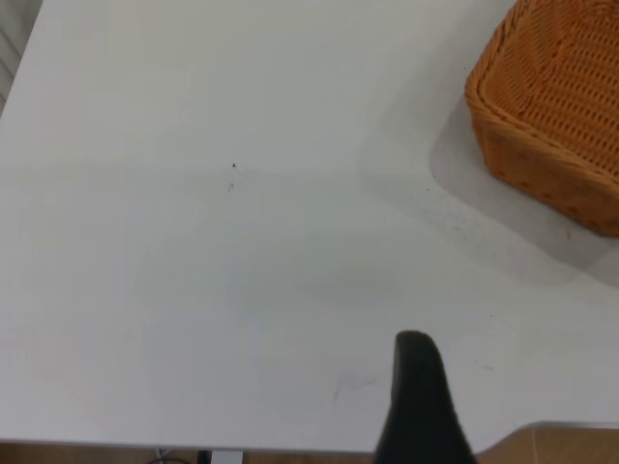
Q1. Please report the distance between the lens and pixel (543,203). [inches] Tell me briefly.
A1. About 19.2 inches from the camera.

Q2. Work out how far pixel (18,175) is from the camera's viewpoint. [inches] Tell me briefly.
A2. Estimated at 20.0 inches.

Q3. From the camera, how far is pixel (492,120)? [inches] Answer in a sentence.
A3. Pixel (492,120) sits about 16.3 inches away.

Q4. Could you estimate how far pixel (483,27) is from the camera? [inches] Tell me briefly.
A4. About 22.7 inches from the camera.

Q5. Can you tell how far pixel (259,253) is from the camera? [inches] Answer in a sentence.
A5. The depth is 18.6 inches.

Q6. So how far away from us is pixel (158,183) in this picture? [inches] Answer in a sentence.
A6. I'd say 19.8 inches.

